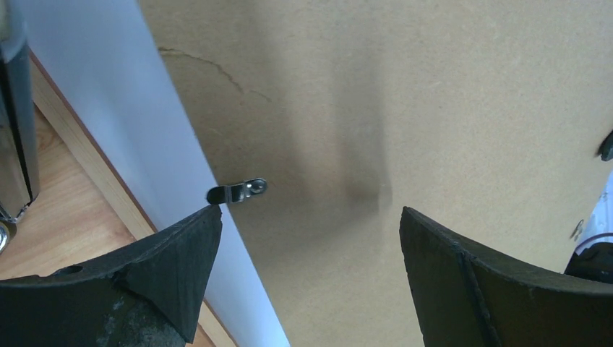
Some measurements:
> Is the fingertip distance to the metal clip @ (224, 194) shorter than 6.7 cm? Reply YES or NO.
YES
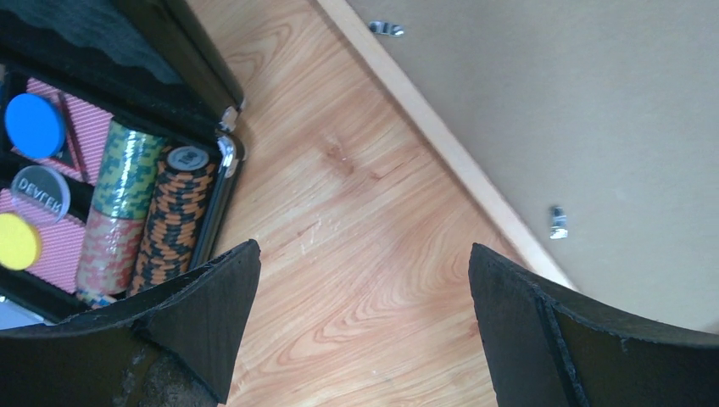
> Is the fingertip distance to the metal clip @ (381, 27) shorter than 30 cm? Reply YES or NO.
YES
